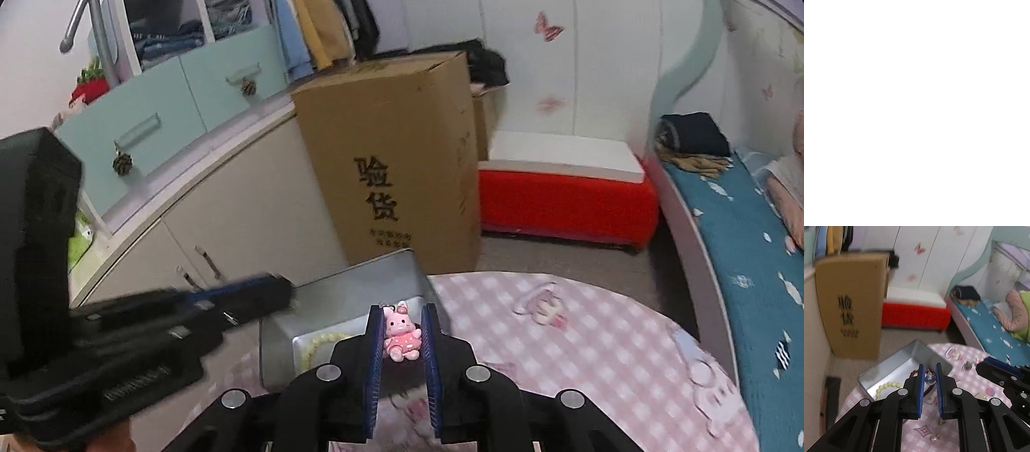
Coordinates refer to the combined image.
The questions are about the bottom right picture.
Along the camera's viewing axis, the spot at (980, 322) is 111.5 cm out.
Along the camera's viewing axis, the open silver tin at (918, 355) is 27.2 cm out.
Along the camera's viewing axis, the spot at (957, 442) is 16.6 cm out.
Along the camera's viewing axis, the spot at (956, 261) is 119.3 cm out.
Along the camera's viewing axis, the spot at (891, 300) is 113.0 cm out.
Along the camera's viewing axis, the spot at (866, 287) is 60.8 cm out.
